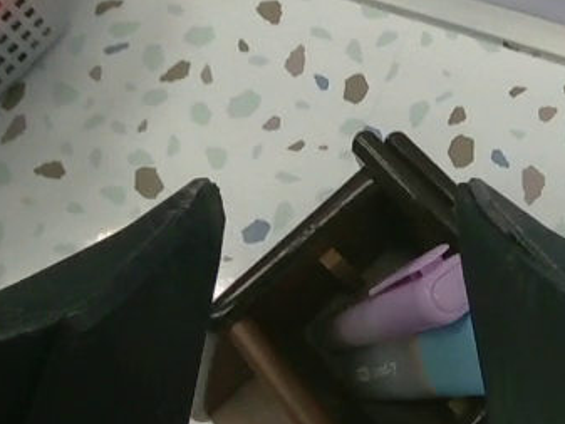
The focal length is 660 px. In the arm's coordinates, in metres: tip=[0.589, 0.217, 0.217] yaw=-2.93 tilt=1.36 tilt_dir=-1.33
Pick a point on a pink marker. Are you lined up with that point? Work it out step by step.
Pink marker: pixel (416, 299)
Where the gripper would land if lowered straight down: (370, 285)
Error right in the picture ≈ 0.016 m
Error up in the picture ≈ -0.012 m
Picture right, in the arm's axes = (cos(yaw), sin(yaw)) = (cos(-2.93), sin(-2.93)) = (-0.978, -0.210)
Picture up, in the arm's axes = (-sin(yaw), cos(yaw)) = (0.210, -0.978)
Move = error right × picture right + error up × picture up = 0.016 × (-0.978, -0.210) + (-0.012) × (0.210, -0.978) = (-0.018, 0.008) m
Target = tip + move = (0.589, 0.217) + (-0.018, 0.008) = (0.571, 0.225) m
Length of the move = √((-0.018)² + 0.008²) = 0.01970 m
Lined up (within 0.02 m)? 0.01970 < 0.02, so yes
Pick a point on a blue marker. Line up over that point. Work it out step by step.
Blue marker: pixel (436, 361)
Where the gripper would land if lowered straight down: (370, 285)
Error right in the picture ≈ 0.021 m
Error up in the picture ≈ -0.027 m
Picture right, in the arm's axes = (cos(yaw), sin(yaw)) = (cos(-2.93), sin(-2.93)) = (-0.978, -0.210)
Picture up, in the arm's axes = (-sin(yaw), cos(yaw)) = (0.210, -0.978)
Move = error right × picture right + error up × picture up = 0.021 × (-0.978, -0.210) + (-0.027) × (0.210, -0.978) = (-0.026, 0.022) m
Target = tip + move = (0.589, 0.217) + (-0.026, 0.022) = (0.563, 0.239) m
Length of the move = √((-0.026)² + 0.022²) = 0.034 m
Lined up to begin with (within 0.02 m)? 0.034 ≥ 0.02, so no
